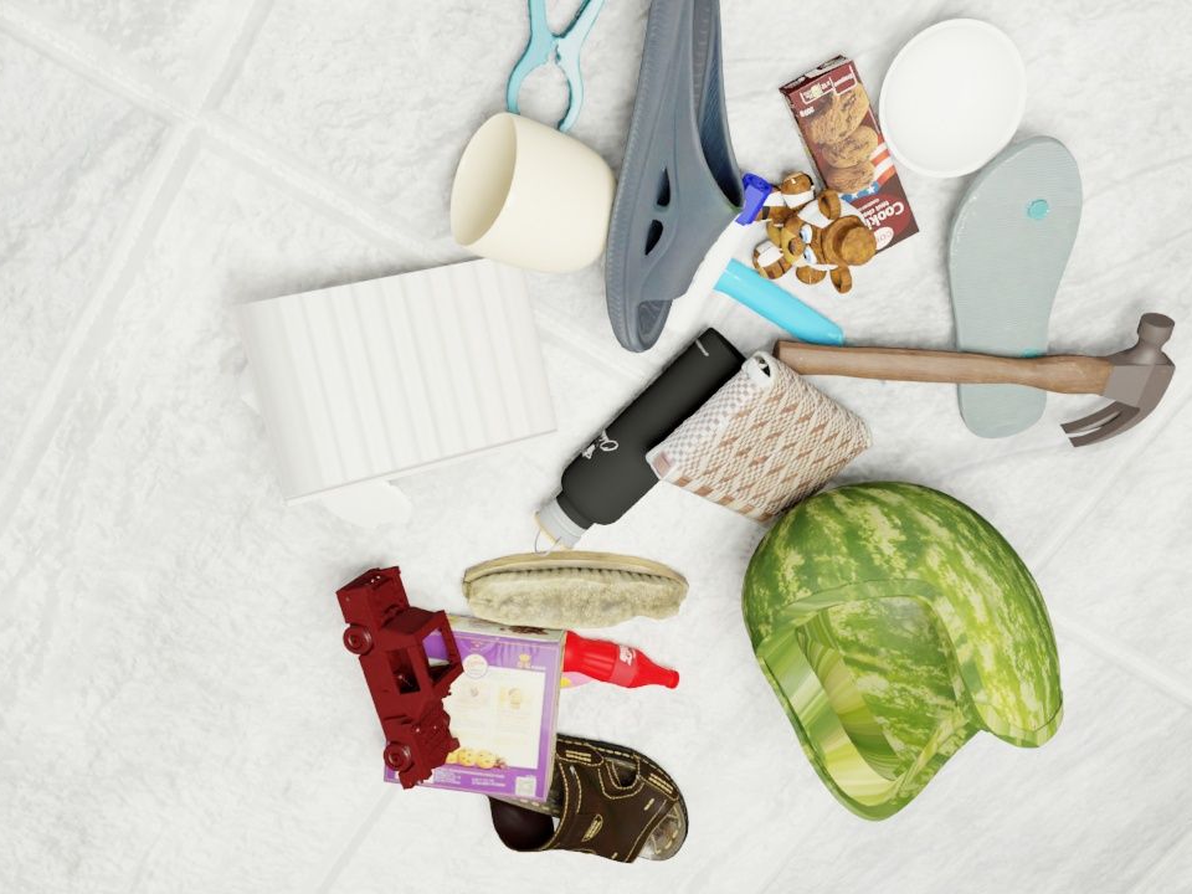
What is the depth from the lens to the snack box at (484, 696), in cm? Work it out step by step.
Edge pixels: (511, 628), (484, 794)
Physical size across the line of sight: about 14.4 cm
Size in pixels = sqrt((511 - 484)^2 + (794 - 628)^2) = 168 px
Focal length: about 1140 px
Depth = focal length * physical size / size in pixels = 1140 * 14.4 / 168 = 97.7 cm
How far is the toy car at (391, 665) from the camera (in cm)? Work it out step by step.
Edge pixels: (373, 568), (441, 766)
Physical size across the line of sight: about 16.8 cm
Size in pixels = sqrt((441 - 373)^2 + (766 - 568)^2) = 209 px
Depth = focal length * physical size / size in pixels = 1140 * 16.8 / 209 = 91.6 cm
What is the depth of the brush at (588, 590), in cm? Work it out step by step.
Edge pixels: (461, 590), (688, 590)
Physical size across the line of sight: about 19.4 cm
Size in pixels = 688 - 461 = 227 px
Depth = focal length * physical size / size in pixels = 1140 * 19.4 / 227 = 97.4 cm
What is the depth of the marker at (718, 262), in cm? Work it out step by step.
Edge pixels: (760, 176), (674, 332)
Physical size across the line of sight: about 13.4 cm
Size in pixels = sqrt((760 - 674)^2 + (332 - 176)^2) = 178 px
Depth = focal length * physical size / size in pixels = 1140 * 13.4 / 178 = 85.8 cm
